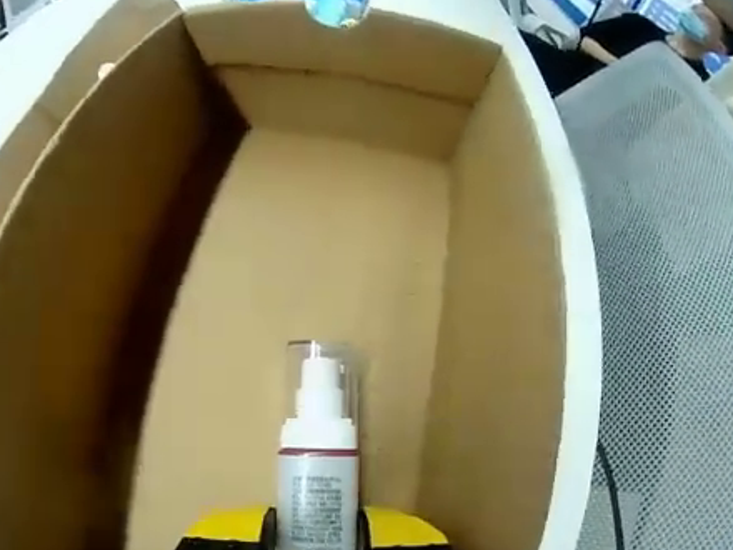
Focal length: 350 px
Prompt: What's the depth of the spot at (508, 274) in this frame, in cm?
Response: ~10.8 cm.

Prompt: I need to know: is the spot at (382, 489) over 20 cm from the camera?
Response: No.

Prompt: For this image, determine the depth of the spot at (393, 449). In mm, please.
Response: ~136 mm.

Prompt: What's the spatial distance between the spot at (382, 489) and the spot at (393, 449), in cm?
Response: ~1.8 cm.

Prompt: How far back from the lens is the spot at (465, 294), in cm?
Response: ~14.2 cm.

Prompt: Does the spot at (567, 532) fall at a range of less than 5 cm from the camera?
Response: No.

